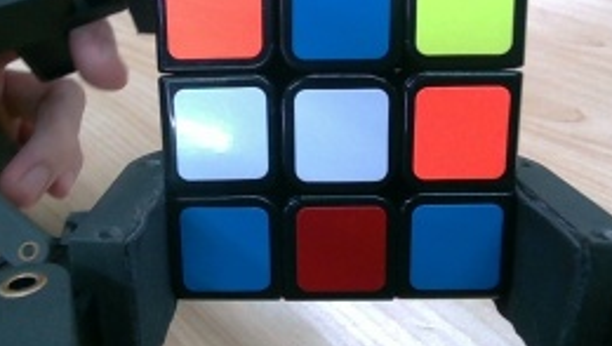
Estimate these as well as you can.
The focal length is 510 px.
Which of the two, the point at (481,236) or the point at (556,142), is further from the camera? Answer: My answer is the point at (556,142).
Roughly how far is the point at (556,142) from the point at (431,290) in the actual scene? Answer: Straight line: 200 mm.
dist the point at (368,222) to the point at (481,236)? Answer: About 19 mm, straight-line.
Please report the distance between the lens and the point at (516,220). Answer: Around 84 mm.
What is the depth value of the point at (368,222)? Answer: The camera is 84 mm from the point at (368,222).
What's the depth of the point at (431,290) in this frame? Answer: Around 87 mm.
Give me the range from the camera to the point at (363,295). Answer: It's 87 mm away.
